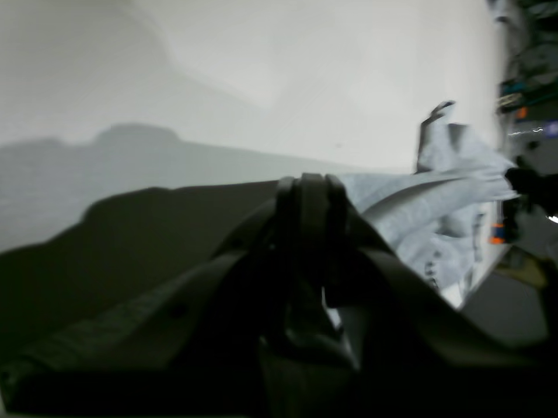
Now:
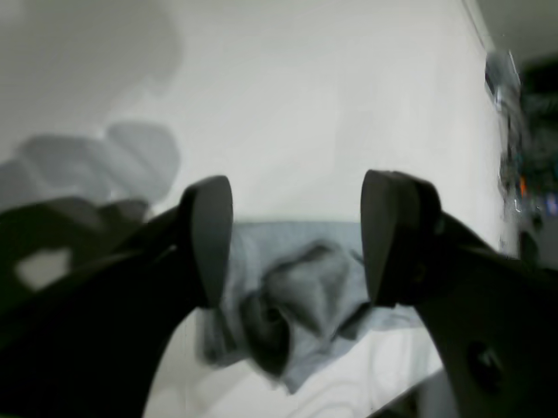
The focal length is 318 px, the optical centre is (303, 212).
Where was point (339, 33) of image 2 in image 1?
out of view
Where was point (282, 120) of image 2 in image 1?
[151, 145]
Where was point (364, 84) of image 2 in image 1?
[306, 38]
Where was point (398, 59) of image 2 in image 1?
out of view
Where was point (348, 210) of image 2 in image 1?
hidden
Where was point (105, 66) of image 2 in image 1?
out of view
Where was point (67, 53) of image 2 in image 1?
out of view
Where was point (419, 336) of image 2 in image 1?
hidden
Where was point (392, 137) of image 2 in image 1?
[361, 106]
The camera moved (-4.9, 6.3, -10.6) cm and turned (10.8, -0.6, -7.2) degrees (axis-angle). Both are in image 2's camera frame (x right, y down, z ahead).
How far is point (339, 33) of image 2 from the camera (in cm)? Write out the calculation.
Match in image 1: out of view, so can't triangulate
Estimated depth ≈ 30.6 cm
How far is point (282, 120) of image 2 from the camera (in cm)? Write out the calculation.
Match in image 1: (151, 145)
Lens distortion: small
Corrected for the turn = (151, 145) rotated by (-10.8, 0.6, 7.2) degrees = (165, 188)
Shift in x = 165 - 282 = -117 px
Pixels from centre = 165 - 303 = -138 px
Depth = (focal length · move right - pixels from centre · move ahead) / shift = (318 · (-4.9) - (-138) · (-10.6)) / (-117) = (-1558.2 - 1462.8) / (-117) = -3021 / (-117) = 25.8 cm
